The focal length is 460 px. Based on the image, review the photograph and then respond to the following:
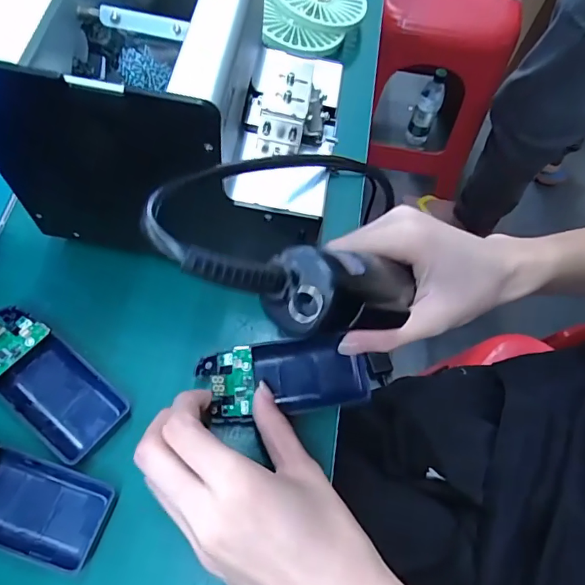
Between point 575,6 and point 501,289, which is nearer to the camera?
point 501,289

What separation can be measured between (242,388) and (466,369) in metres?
0.273

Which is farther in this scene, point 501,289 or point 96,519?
point 501,289

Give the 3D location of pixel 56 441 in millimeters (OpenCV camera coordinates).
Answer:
(-133, 84, 256)

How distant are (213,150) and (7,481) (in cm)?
21.4

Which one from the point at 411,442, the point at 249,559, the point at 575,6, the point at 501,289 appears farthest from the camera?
the point at 575,6

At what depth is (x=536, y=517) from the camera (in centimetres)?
34.0

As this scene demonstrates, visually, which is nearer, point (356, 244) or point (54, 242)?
point (356, 244)

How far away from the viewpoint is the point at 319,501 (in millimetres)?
215

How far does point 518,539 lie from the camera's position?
341mm

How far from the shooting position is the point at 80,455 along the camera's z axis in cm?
25.5

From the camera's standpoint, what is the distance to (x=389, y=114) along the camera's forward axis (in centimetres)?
134.4

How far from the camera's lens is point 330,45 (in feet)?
1.341

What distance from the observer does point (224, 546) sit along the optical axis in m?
0.194

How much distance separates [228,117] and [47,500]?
239 mm

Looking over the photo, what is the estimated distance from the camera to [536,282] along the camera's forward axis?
0.992 feet

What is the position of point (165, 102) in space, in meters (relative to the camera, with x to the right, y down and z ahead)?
(-0.053, -0.078, 0.194)

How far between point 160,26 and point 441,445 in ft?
1.211

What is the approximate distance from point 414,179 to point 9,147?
1163mm

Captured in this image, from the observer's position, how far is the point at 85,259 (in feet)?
1.028

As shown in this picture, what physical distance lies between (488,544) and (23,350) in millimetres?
356

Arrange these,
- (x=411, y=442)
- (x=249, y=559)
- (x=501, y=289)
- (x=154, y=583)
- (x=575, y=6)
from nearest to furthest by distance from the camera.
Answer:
(x=249, y=559)
(x=154, y=583)
(x=501, y=289)
(x=411, y=442)
(x=575, y=6)

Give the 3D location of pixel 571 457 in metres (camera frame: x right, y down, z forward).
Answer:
(0.213, 0.127, 0.350)
